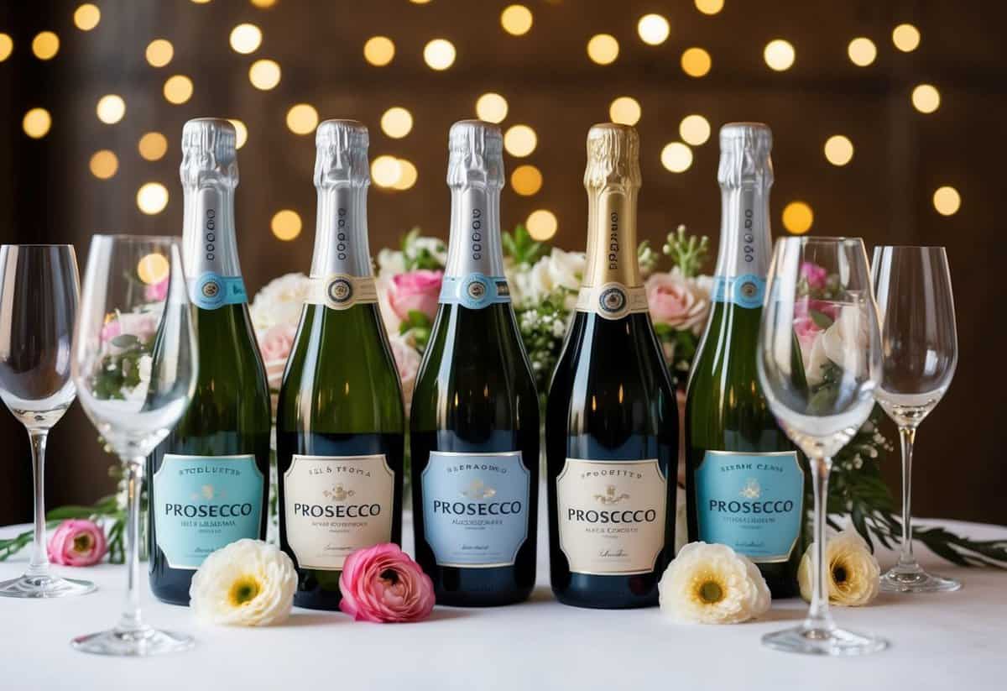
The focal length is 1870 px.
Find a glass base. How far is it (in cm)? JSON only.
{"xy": [822, 641], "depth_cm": 104.8}
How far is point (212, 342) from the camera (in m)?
1.257
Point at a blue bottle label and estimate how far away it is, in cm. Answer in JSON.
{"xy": [205, 505], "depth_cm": 116.1}
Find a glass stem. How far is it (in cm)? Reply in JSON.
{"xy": [819, 549], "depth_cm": 103.7}
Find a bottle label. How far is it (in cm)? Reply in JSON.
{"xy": [336, 507], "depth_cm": 115.3}
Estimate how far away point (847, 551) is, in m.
1.174
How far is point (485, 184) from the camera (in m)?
1.162
